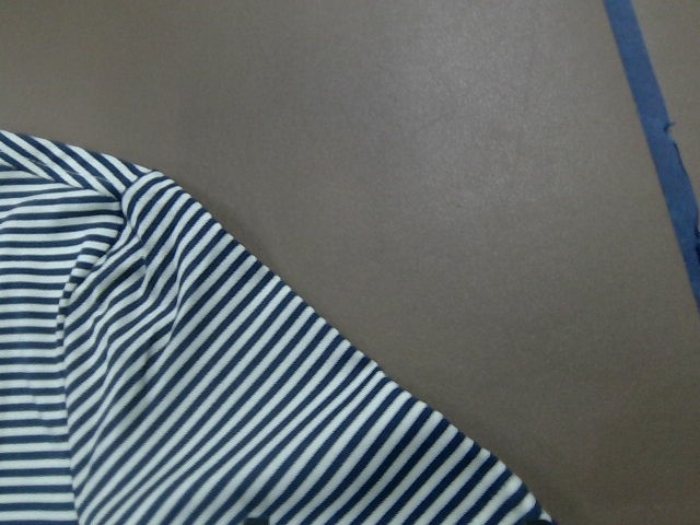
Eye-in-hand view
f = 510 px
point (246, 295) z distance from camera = 19.5 centimeters.
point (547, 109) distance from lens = 19.4 centimeters.
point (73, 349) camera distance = 19.7 centimeters.
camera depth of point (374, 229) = 19.5 centimeters.
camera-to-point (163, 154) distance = 21.9 centimeters.
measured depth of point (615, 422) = 16.7 centimeters.
